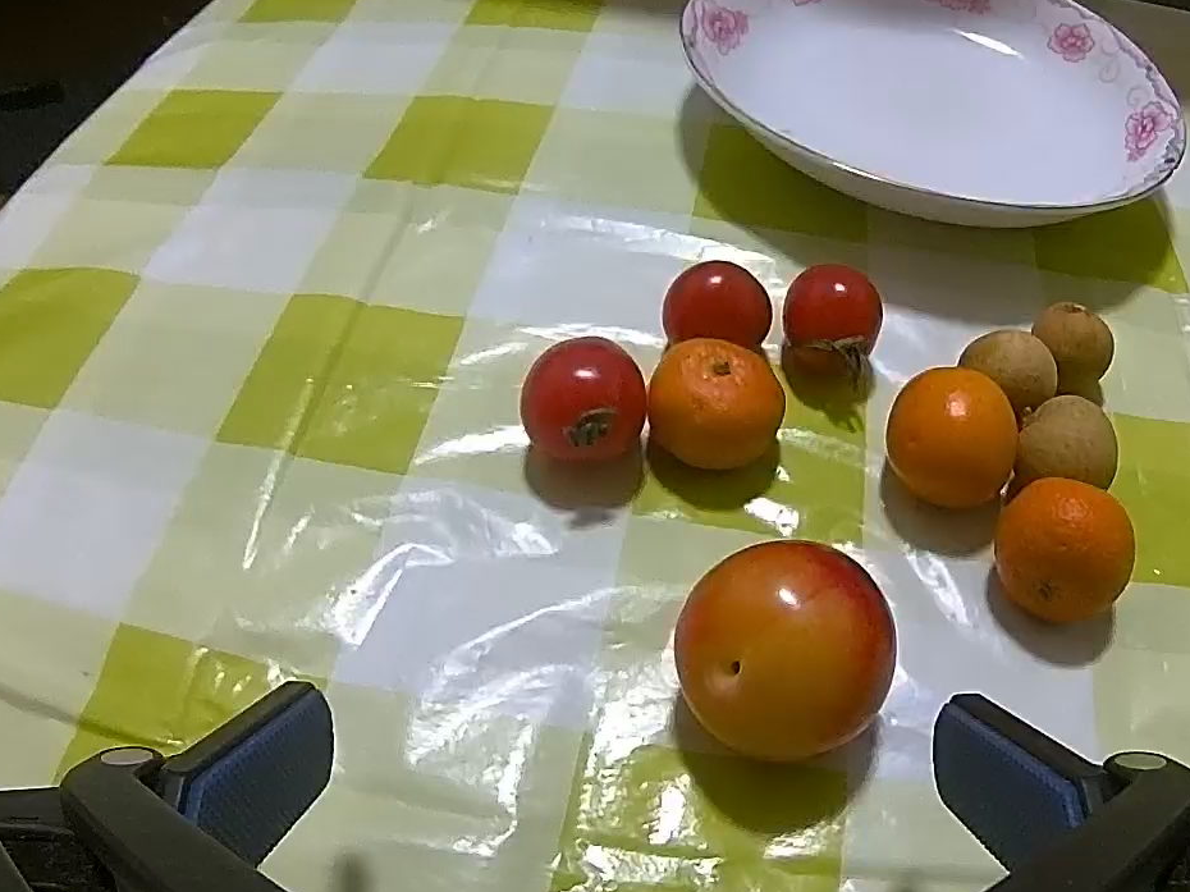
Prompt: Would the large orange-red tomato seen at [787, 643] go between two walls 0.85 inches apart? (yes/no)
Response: No

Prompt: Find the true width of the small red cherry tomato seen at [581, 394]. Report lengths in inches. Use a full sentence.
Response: A grasp on the small red cherry tomato seen at [581, 394] requires a jaw opening of about 1.1 inches.

